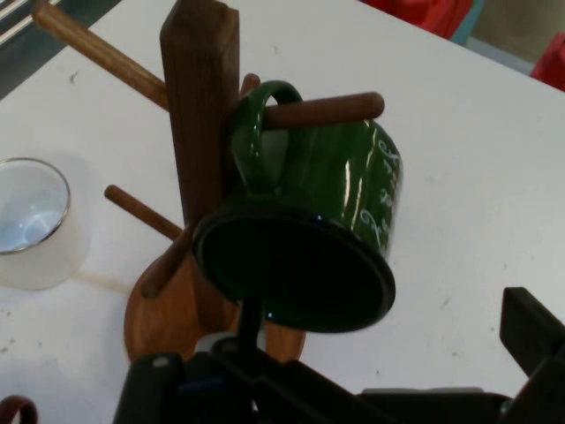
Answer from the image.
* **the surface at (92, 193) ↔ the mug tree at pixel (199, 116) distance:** 14.0 inches
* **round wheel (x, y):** Round wheel not found
